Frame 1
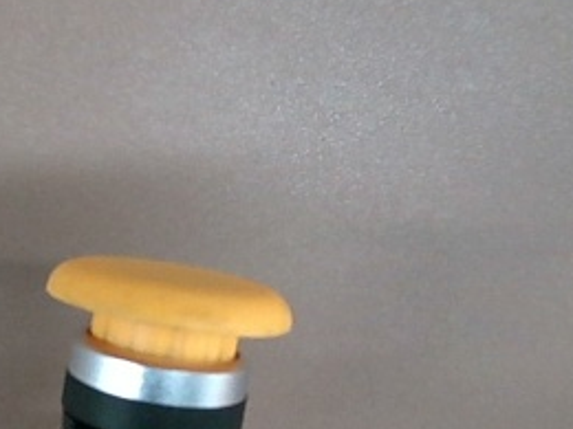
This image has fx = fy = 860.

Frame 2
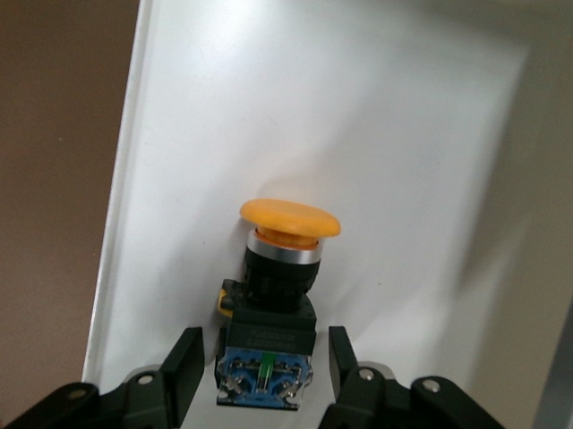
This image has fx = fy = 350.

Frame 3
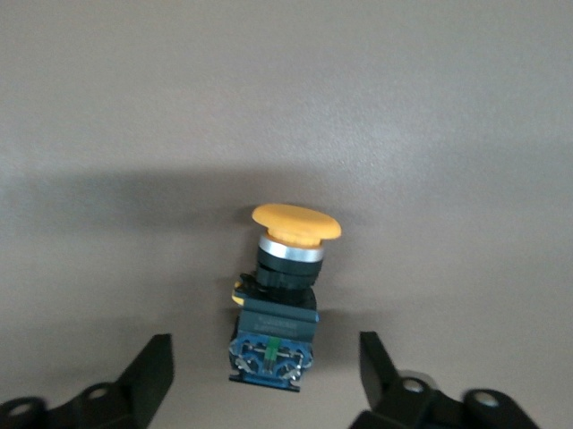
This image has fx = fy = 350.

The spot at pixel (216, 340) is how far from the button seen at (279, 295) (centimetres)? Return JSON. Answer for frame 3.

{"estimate_cm": 5.1}

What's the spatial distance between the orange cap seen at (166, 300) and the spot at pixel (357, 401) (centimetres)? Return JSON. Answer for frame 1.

{"estimate_cm": 11.0}

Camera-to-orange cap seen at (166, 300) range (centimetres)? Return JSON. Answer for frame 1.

{"estimate_cm": 13.6}

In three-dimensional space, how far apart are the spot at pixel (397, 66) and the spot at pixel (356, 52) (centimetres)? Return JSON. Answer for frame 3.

{"estimate_cm": 2.0}

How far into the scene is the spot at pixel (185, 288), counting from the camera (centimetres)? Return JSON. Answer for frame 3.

{"estimate_cm": 17.0}

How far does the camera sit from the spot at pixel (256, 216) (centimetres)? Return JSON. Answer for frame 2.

{"estimate_cm": 13.0}

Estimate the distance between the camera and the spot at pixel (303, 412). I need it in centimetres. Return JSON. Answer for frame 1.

{"estimate_cm": 23.0}

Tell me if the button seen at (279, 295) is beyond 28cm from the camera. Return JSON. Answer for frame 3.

{"estimate": false}

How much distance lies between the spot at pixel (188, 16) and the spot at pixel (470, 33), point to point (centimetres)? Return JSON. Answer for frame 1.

{"estimate_cm": 7.2}

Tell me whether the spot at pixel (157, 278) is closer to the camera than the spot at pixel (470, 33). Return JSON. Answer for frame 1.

{"estimate": true}

